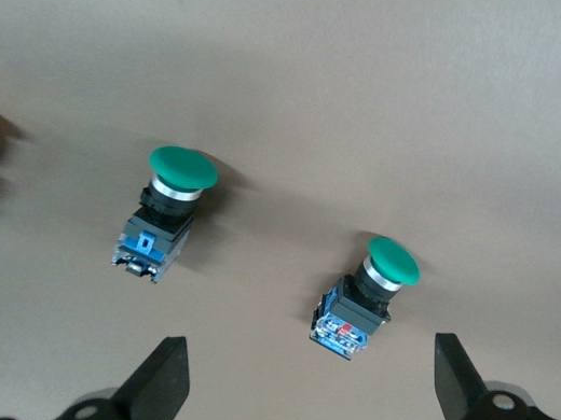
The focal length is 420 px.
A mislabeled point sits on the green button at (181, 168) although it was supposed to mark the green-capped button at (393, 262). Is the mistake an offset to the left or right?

left

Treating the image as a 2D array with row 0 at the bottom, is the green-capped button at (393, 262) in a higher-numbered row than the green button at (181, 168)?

no

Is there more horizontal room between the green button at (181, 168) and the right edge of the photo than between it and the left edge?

yes

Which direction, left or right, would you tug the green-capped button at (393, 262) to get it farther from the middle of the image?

right

